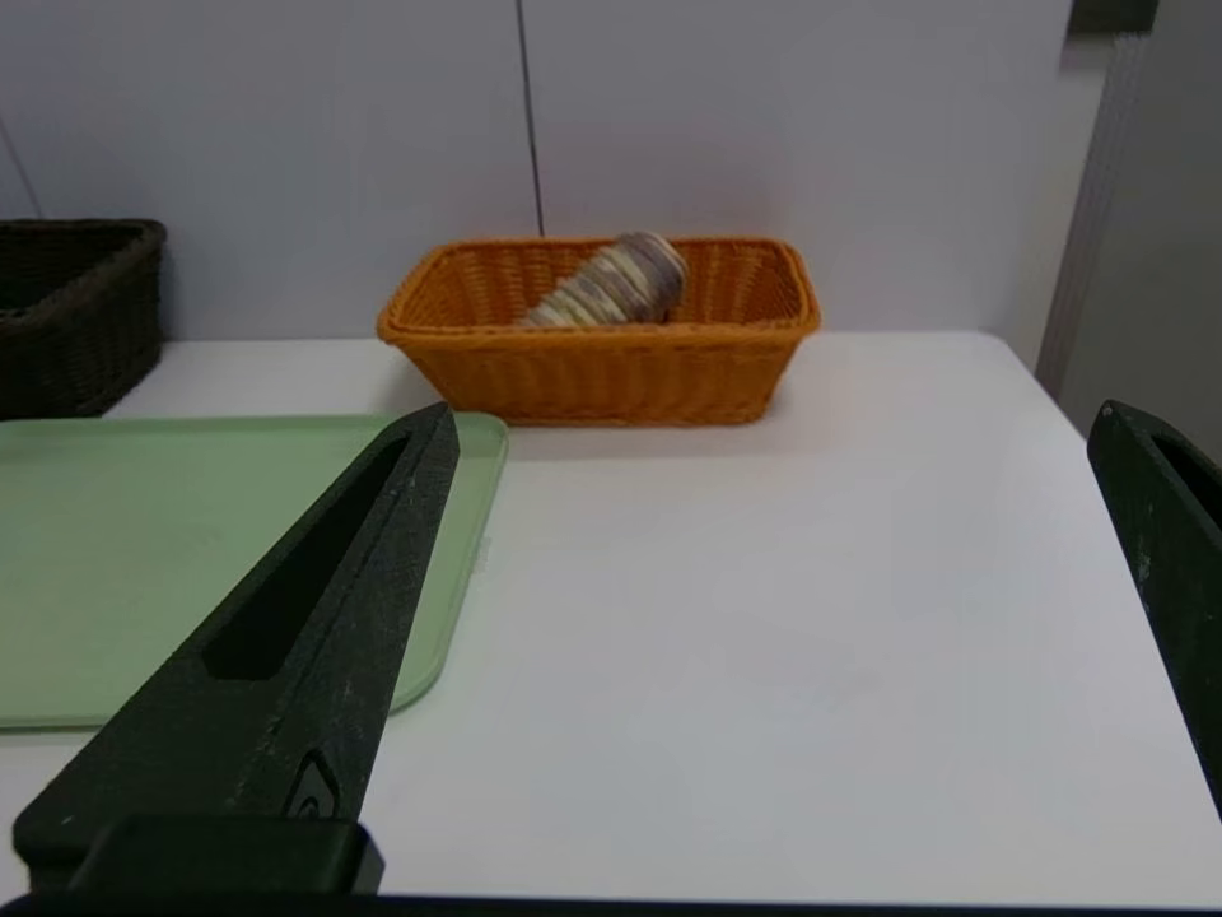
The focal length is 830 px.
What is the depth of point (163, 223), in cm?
66.7
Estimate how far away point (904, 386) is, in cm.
65.3
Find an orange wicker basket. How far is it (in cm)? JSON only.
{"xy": [689, 371], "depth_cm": 55.4}
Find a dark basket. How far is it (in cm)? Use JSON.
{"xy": [50, 358], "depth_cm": 54.9}
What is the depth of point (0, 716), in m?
0.372
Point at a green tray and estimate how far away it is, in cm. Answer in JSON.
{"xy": [73, 530], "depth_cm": 48.7}
